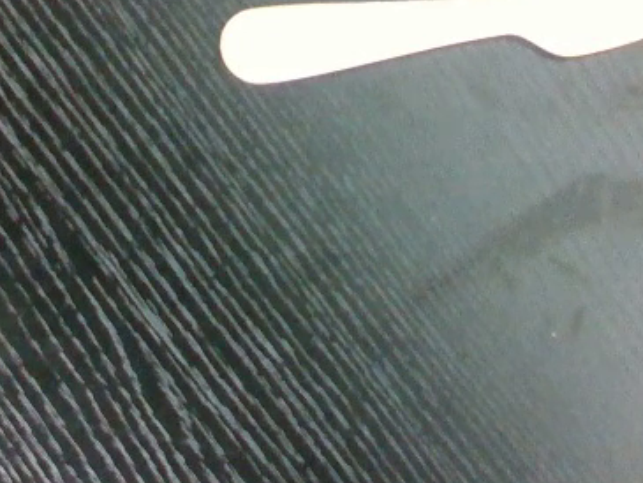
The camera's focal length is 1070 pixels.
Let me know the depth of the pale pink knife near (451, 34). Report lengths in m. Approx. 0.348 m.
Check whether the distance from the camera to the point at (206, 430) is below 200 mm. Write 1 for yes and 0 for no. 0
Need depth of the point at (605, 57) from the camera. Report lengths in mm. Approx. 359 mm.
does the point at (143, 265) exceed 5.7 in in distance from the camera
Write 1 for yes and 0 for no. 1
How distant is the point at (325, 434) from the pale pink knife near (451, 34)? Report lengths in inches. Approx. 5.3 in.
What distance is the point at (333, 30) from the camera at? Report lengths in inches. Approx. 13.3 in.
